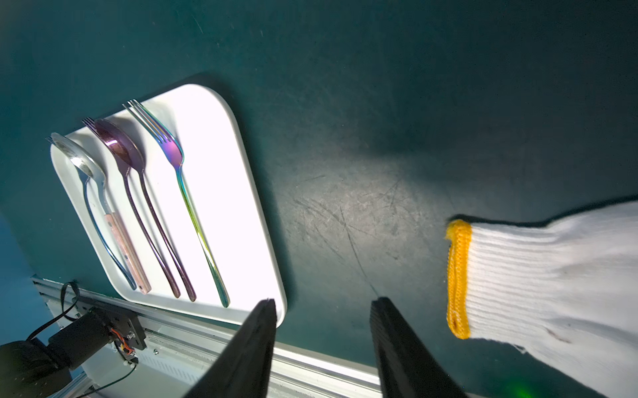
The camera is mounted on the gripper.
> What move do the gripper fingers need, in their own frame, to reach the iridescent fork at [179, 172] (inches)? Return JSON. Count left and down and forward as positive.
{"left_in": 5.5, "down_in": -0.3, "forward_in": 5.5}
> Is the yellow cuff at [459, 281] found on the right side of the jaws from the camera's view? Return JSON.
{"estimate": true}
> How far is the yellow cuff at [459, 281] beyond where the jaws currently end, along the gripper axis (inches)? Return JSON.
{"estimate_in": 1.7}
